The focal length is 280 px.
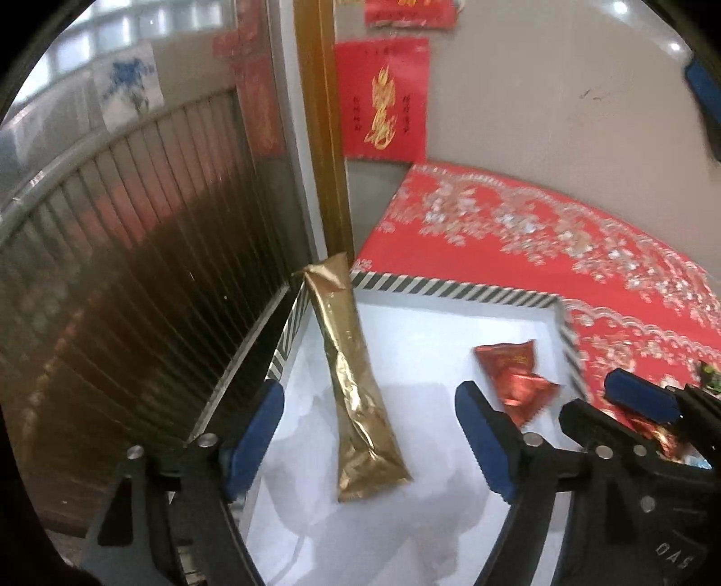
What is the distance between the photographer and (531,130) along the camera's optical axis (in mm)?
361

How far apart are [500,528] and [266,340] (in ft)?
1.656

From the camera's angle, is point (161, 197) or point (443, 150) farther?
point (443, 150)

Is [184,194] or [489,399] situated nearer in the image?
[489,399]

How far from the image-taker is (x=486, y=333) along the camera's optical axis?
22.1 cm

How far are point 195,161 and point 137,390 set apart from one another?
29.9 centimetres

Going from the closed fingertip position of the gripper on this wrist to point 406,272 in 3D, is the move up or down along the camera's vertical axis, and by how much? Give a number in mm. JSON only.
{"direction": "up", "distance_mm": 73}

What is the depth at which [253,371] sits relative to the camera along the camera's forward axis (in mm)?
500

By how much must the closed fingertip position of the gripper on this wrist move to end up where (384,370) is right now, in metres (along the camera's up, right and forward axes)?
(-0.011, 0.013, 0.075)

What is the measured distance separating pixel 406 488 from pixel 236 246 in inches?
15.64

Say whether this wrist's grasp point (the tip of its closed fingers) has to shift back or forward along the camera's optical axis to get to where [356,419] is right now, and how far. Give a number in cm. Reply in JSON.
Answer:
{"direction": "forward", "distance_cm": 2.3}

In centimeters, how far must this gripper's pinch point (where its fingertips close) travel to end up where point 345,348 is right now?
4.4

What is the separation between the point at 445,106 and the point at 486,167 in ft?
0.479

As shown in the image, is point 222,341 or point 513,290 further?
point 222,341

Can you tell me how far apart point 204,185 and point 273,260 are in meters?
0.227

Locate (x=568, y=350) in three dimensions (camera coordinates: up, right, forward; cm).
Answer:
(-3.3, 16.4, 18.1)

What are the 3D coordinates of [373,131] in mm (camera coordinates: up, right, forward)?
(347, 13, 458)

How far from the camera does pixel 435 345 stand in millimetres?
218

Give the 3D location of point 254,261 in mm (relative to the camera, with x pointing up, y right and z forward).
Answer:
(84, -195, 448)

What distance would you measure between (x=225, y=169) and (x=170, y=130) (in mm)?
114

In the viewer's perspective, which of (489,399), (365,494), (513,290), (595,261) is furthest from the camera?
(595,261)

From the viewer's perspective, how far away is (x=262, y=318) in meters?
0.508

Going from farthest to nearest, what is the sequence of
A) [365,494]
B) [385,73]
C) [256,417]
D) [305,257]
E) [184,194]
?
[305,257] → [385,73] → [184,194] → [365,494] → [256,417]

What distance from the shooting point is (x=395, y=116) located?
42.0 cm

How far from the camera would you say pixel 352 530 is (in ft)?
0.437

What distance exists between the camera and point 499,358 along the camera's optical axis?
183mm

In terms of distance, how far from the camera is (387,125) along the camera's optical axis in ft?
1.442
